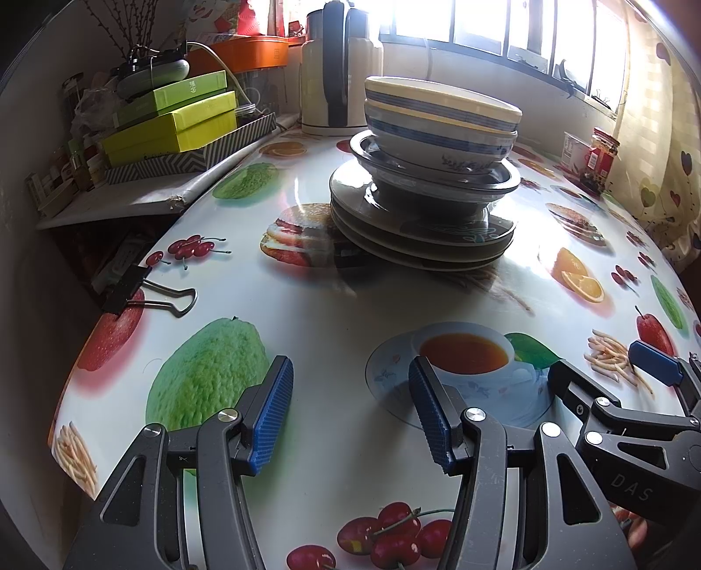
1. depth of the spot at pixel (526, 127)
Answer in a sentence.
The camera sees the spot at pixel (526, 127) at a depth of 19.4 inches.
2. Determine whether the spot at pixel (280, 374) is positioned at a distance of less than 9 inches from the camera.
Yes.
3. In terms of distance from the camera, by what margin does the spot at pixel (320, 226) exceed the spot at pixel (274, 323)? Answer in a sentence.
From the camera, the spot at pixel (320, 226) is more distant than the spot at pixel (274, 323) by 2.4 inches.
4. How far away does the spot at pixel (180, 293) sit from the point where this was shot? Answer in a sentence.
The spot at pixel (180, 293) has a depth from the camera of 6.4 inches.
